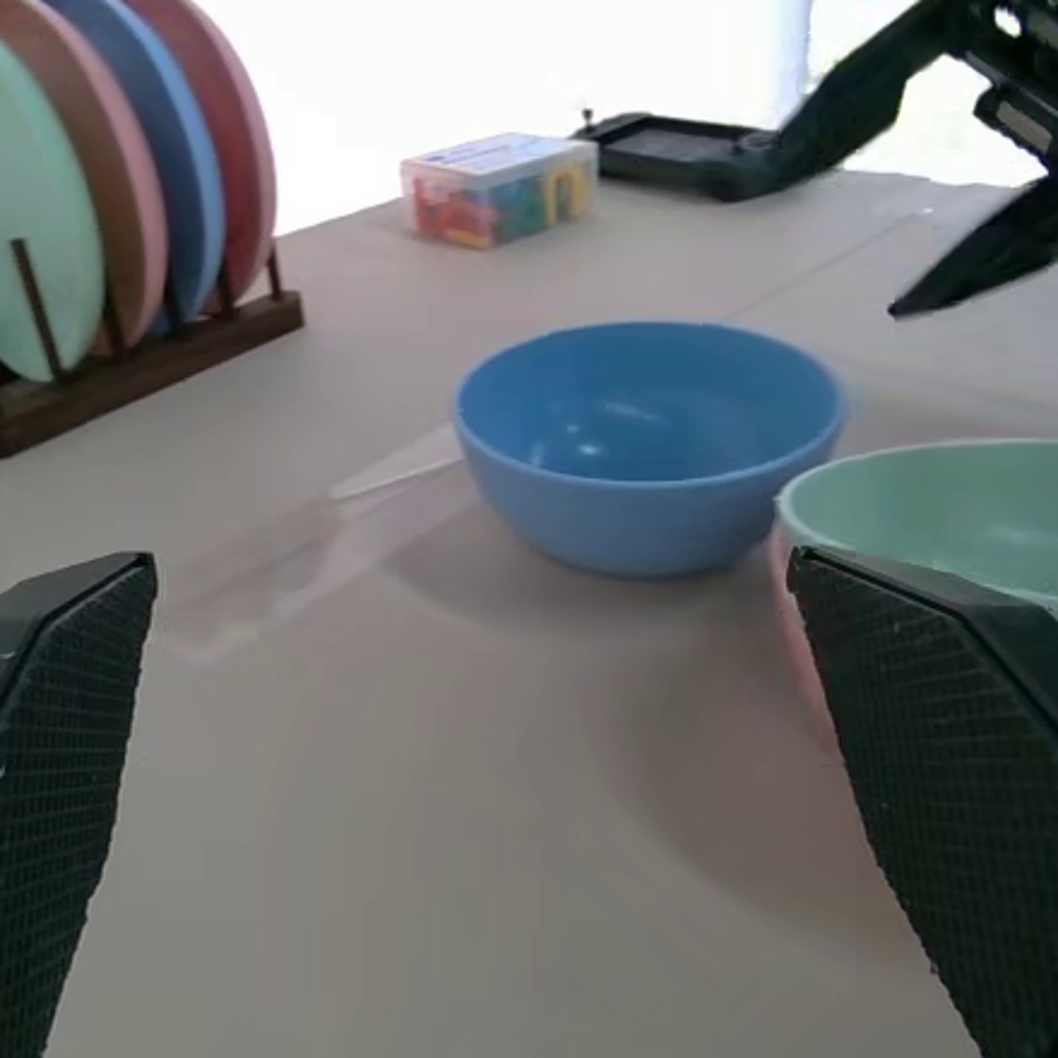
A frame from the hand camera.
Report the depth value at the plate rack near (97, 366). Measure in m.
0.51 metres
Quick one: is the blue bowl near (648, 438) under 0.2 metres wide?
Yes
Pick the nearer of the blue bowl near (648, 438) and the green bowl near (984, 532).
The green bowl
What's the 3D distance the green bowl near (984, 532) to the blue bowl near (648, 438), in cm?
13 centimetres
